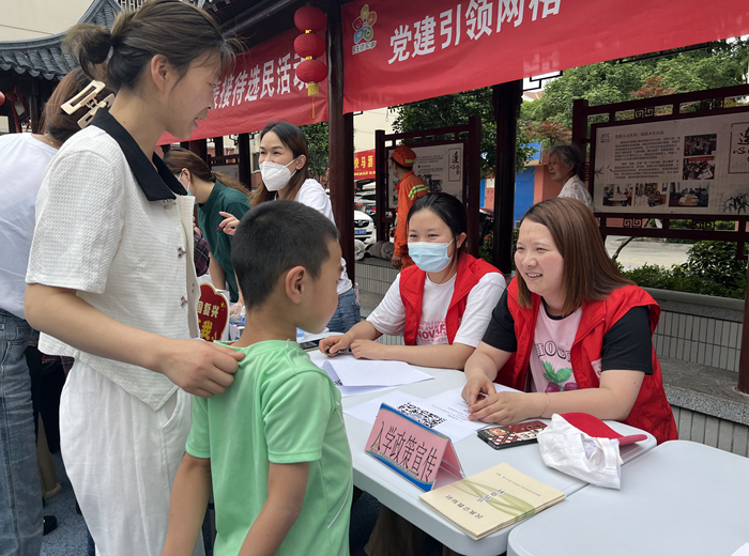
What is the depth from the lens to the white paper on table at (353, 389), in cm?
172.0
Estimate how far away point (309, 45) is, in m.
3.912
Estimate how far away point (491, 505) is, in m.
1.044
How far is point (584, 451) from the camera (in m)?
1.158
